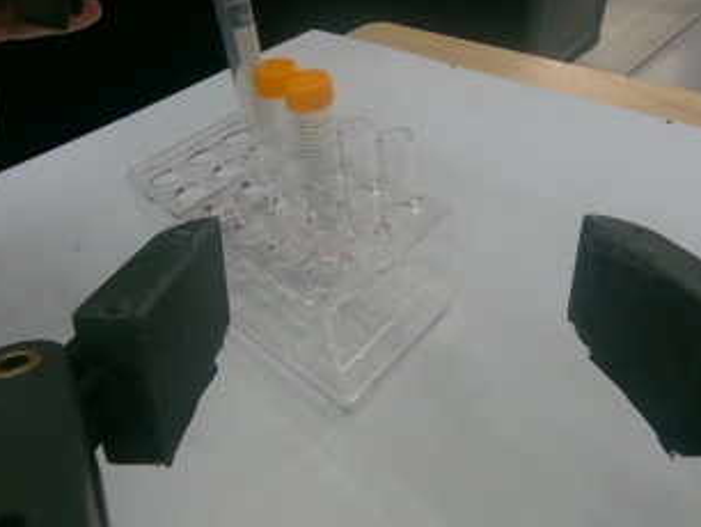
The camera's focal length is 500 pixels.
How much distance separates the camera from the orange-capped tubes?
Depth: 20.9 cm.

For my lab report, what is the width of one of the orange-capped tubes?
About 1.9 cm across.

